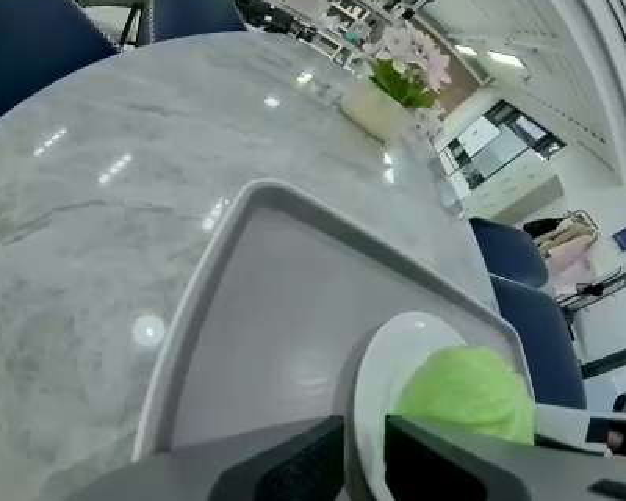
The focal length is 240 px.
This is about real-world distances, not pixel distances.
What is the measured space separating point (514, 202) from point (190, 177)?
13.835 feet

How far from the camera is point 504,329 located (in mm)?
255

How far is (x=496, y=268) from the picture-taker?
624mm

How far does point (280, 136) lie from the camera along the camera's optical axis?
10.99 inches

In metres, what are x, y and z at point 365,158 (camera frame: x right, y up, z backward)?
(0.078, 0.146, -0.368)

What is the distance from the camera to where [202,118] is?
23.0 centimetres

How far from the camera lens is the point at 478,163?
4434 millimetres

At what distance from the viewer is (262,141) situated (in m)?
0.254

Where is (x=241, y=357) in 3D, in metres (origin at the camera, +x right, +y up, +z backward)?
(-0.036, -0.050, -0.107)

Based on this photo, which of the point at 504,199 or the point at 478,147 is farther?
the point at 478,147

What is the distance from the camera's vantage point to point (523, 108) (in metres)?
3.932

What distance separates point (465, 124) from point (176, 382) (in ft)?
23.100

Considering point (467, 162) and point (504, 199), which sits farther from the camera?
point (467, 162)

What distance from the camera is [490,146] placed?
14.035ft

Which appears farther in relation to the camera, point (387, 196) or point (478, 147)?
point (478, 147)

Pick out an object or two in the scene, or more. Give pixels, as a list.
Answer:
- cabbage (467, 393)
- plate (376, 378)

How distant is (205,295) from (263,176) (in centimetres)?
13.6

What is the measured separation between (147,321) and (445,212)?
50.1cm
